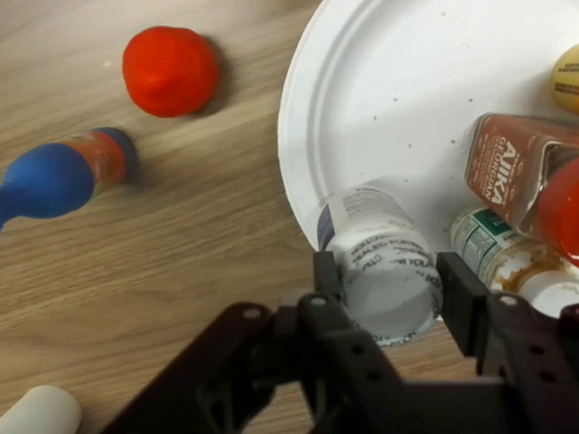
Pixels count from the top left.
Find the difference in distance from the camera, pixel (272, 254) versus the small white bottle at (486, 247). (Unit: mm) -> The camera's distance to pixel (272, 254) is greater than its distance to the small white bottle at (486, 247) by 72 millimeters.
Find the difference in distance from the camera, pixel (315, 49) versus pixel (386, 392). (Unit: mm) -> The camera's distance to pixel (315, 49) is greater than its distance to pixel (386, 392) by 137 millimeters.
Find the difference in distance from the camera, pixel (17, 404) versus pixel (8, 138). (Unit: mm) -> The camera's distance to pixel (17, 404) is greater than its distance to pixel (8, 138) by 49 millimeters.
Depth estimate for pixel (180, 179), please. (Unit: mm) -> The camera sees pixel (180, 179) at a depth of 268 millimeters.
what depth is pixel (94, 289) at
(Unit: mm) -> Pixel (94, 289) sits 300 millimeters from the camera.
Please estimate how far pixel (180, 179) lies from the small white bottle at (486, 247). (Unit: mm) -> Going straight from pixel (180, 179) to the small white bottle at (486, 247) covers 175 millimeters.
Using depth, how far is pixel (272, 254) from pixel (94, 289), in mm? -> The distance separating pixel (272, 254) and pixel (94, 289) is roughly 123 millimeters.
